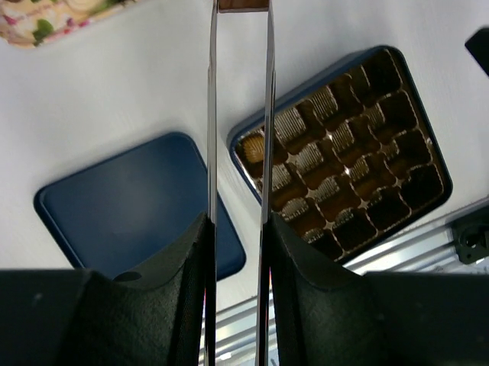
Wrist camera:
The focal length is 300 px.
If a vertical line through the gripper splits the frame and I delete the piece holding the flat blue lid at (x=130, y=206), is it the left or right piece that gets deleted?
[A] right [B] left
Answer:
[B]
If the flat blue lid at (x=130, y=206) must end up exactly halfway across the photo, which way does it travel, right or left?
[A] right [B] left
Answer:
[A]
